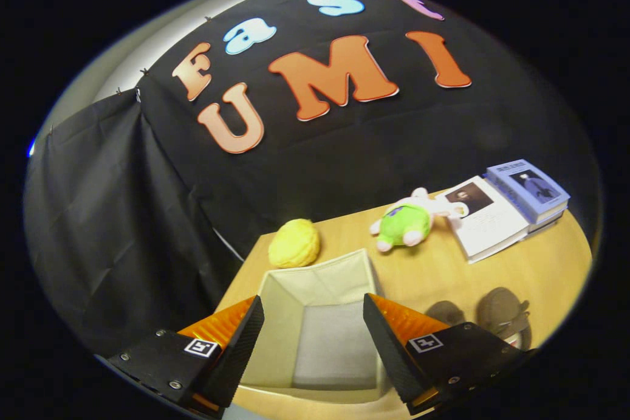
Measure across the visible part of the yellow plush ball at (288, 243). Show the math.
True size ≈ 13.6 cm
Endpoints: (271, 243), (319, 243)
Size in pixels = 319 − 271 = 48 px
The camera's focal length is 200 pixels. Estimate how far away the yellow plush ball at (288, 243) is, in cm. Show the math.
Depth = focal length × true size / size in pixels = 200 × 13.6 / 48 = 56.7 cm
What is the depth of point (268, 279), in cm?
32.9
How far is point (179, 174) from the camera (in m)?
0.892
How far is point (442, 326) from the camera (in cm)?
7.9
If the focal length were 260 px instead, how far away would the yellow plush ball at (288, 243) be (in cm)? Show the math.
Depth = focal length × true size / size in pixels = 260 × 13.6 / 48 = 73.7 cm
